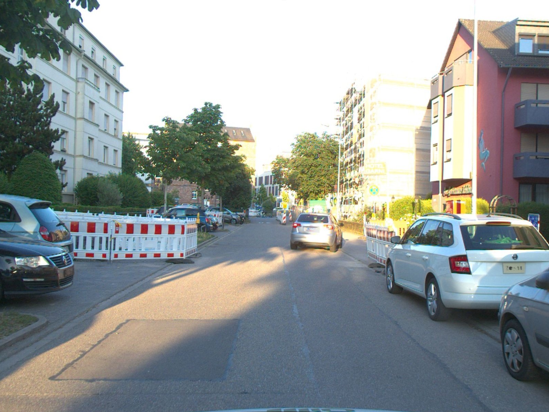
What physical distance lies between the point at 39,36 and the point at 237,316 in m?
4.41

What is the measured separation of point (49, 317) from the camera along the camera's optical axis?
7.44 metres

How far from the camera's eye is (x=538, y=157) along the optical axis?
31780 mm

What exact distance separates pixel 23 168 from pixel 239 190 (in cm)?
4046

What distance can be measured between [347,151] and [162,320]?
194 feet

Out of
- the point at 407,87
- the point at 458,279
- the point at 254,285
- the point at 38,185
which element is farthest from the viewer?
the point at 407,87

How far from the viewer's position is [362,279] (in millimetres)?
12089

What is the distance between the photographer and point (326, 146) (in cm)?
6442

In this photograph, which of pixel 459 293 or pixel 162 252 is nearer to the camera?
pixel 459 293

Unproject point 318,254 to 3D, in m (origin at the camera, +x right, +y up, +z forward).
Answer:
(1.51, -1.59, 19.00)

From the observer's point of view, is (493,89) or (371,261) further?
(493,89)

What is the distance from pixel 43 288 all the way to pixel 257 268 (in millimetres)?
6489

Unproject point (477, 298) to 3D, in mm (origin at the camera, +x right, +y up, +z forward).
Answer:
(2622, -1135, 7139)

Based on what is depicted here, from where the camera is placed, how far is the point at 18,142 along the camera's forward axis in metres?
28.9

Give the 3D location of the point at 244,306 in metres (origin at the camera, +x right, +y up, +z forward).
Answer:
(-0.45, -1.44, 8.38)

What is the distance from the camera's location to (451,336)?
6930mm

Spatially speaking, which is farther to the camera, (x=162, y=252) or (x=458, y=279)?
(x=162, y=252)

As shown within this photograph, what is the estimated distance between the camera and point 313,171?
6482 centimetres

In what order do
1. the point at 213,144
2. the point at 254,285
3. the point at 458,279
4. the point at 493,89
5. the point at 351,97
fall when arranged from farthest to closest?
the point at 351,97
the point at 213,144
the point at 493,89
the point at 254,285
the point at 458,279

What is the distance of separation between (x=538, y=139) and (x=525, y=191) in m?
2.97

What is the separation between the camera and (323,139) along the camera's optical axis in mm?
67605

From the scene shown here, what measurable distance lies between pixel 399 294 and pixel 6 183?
2025 cm

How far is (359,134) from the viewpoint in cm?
5761
